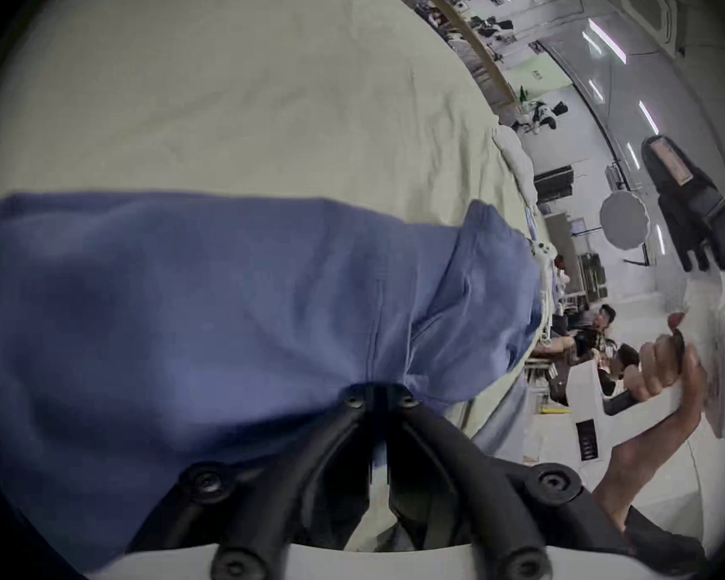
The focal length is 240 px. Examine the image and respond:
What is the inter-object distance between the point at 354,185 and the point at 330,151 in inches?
0.99

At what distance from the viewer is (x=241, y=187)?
88mm

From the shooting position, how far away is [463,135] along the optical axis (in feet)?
0.902

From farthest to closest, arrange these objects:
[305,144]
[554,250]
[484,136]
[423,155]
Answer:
[554,250] → [484,136] → [423,155] → [305,144]

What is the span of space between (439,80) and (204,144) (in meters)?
0.393

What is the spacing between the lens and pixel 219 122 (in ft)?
0.255

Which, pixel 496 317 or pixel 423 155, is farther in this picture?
pixel 423 155

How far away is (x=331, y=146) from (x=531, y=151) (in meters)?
5.063

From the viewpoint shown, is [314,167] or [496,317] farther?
[496,317]

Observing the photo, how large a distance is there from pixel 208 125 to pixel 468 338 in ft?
0.575

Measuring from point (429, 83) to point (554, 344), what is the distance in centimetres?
212.1

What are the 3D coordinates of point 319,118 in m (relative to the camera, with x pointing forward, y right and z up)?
(0.118, -0.027, 0.102)

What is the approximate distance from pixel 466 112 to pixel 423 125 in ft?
0.740

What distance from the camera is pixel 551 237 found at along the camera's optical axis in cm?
257.3

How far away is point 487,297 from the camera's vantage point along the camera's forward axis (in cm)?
14.0

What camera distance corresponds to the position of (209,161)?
7.7 cm

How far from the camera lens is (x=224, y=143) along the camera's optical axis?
0.080 m

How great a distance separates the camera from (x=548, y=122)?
224.8cm

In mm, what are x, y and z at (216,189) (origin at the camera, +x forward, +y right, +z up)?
(80, -60, 40)

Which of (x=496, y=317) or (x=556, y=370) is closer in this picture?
(x=496, y=317)

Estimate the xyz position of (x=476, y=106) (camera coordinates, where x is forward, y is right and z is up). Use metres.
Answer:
(0.418, 0.270, 0.442)

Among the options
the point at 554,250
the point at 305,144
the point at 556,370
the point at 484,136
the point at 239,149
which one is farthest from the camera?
the point at 556,370

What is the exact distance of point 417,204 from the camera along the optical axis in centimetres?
17.5
